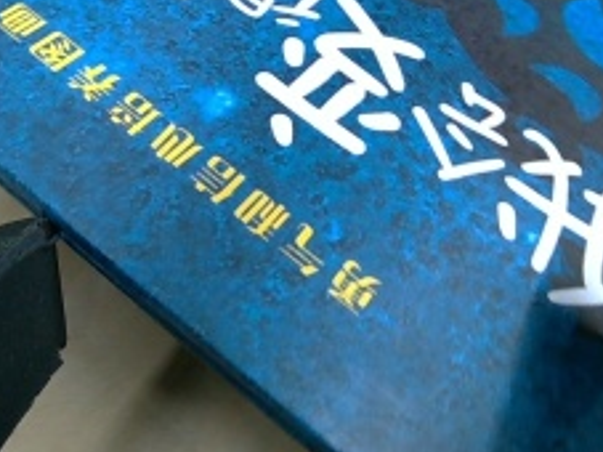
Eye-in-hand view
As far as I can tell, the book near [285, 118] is ten centimetres from the camera.
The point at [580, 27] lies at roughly fifteen centimetres from the camera.
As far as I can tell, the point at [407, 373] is nine centimetres from the camera.
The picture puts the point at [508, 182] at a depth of eleven centimetres.
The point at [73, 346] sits twelve centimetres from the camera.
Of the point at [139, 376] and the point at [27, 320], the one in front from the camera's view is the point at [27, 320].
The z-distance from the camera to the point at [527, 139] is twelve centimetres.
